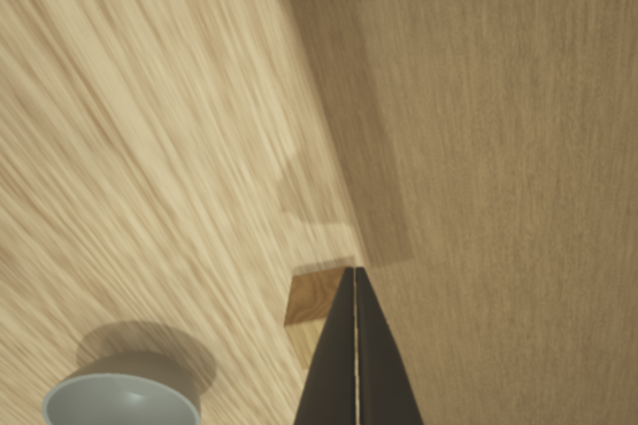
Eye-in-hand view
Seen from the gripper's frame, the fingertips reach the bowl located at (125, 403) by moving 17 cm left, 14 cm down and 2 cm forward.
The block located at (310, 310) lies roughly 4 cm from the fingertips.
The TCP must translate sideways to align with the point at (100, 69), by 11 cm left.
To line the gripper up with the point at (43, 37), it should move 13 cm left and 10 cm up.
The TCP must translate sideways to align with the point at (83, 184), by 14 cm left.
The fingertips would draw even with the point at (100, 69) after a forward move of 4 cm.
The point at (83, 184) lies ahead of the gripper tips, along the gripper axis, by 3 cm.
